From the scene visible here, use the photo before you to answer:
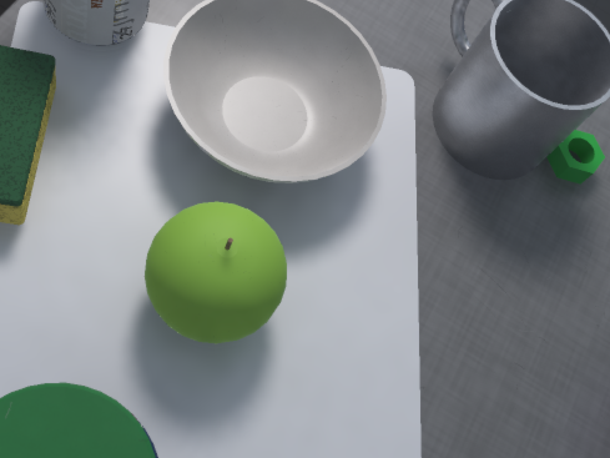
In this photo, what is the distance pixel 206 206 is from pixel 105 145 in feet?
0.339

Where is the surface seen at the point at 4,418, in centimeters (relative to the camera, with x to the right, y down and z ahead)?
(-11.1, 7.0, 31.4)

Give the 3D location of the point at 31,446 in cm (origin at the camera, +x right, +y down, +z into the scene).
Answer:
(-10.1, 8.0, 31.2)

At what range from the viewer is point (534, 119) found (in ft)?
1.663

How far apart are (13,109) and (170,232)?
0.121 metres

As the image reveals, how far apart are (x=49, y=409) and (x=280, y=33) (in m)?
0.317

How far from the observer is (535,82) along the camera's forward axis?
596 millimetres

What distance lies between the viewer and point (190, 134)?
0.479 metres

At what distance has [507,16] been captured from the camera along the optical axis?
0.541m

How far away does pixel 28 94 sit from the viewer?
478 millimetres

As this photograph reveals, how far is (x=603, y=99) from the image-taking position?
0.504 metres

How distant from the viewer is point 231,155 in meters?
0.520

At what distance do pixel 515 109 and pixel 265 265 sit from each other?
188 millimetres

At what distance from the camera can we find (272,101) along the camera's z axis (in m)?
0.550

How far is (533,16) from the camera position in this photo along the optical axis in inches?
21.58

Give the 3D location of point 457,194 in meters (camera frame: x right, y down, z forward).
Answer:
(0.102, -0.024, 0.563)
